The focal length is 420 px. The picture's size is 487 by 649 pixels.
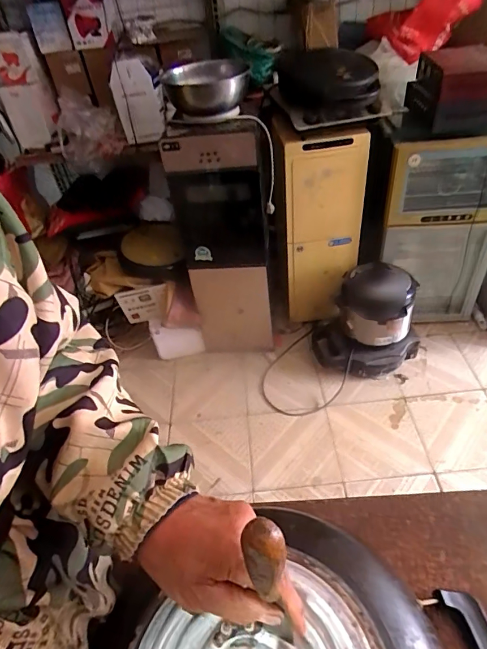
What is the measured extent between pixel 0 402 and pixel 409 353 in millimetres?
1657

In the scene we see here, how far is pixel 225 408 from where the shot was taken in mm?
1706

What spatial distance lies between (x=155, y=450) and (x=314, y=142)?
1208 millimetres

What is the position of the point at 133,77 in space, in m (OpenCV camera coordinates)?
(-0.405, -0.908, 1.539)

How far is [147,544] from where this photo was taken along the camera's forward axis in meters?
0.313

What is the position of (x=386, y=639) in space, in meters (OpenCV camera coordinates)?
(0.120, 0.264, 0.353)

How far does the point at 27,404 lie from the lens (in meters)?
0.289

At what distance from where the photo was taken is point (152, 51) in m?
1.638

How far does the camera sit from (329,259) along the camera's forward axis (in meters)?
1.657

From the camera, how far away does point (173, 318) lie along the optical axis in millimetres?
1801

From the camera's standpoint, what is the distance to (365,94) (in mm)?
1133

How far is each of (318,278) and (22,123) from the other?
1.416 m

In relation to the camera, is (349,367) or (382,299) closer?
(382,299)

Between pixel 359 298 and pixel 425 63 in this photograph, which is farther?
pixel 359 298

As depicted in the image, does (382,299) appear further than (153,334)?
No

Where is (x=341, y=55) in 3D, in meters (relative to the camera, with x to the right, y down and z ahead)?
(0.275, -0.751, 1.171)

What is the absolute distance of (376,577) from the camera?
39.7 cm

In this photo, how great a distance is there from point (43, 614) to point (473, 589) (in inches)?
17.64

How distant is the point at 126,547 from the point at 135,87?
5.436ft

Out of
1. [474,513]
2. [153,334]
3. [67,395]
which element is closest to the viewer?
[67,395]

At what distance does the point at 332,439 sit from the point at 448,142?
1.058 meters

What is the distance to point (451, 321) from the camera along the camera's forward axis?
1.833 metres

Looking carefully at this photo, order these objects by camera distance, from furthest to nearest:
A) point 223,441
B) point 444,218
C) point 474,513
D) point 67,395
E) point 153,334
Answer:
point 153,334
point 223,441
point 444,218
point 474,513
point 67,395
